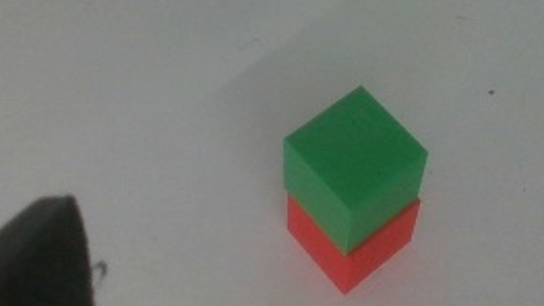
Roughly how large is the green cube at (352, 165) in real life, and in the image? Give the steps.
Physical size ≈ 6.1 cm
Edges: (313, 120), (395, 214)
Size in the image = √((395 - 313)² + (214 - 120)²) = 125 px
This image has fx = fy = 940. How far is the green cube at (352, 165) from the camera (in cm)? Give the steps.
Depth = focal length × physical size / size in the image = 940 × 6.1 / 125 = 45.9 cm
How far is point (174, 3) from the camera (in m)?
0.643
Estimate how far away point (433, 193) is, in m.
0.554
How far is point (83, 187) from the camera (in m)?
0.555
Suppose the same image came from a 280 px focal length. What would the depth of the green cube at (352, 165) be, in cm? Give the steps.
Depth = focal length × physical size / size in the image = 280 × 6.1 / 125 = 13.7 cm
